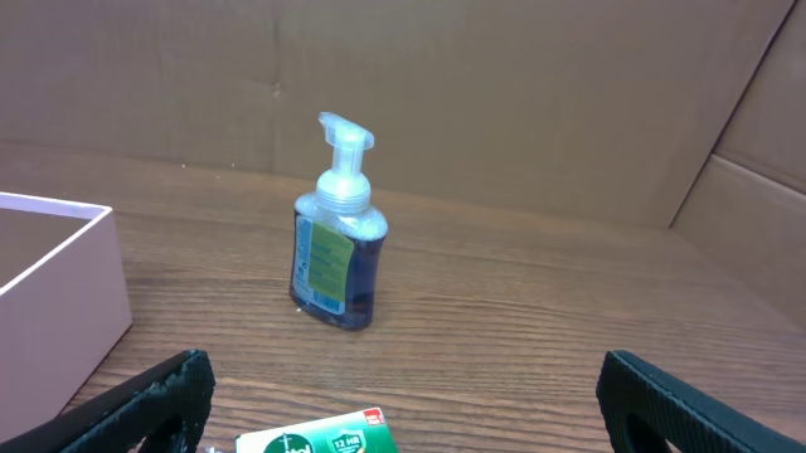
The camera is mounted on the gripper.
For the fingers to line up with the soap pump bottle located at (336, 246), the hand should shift 0.050 meters to the left.
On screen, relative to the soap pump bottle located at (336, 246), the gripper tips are lower.
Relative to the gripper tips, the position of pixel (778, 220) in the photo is higher.
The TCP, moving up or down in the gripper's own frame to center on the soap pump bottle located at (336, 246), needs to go 0.075 meters down.
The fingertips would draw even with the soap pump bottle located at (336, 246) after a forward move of 0.209 meters.
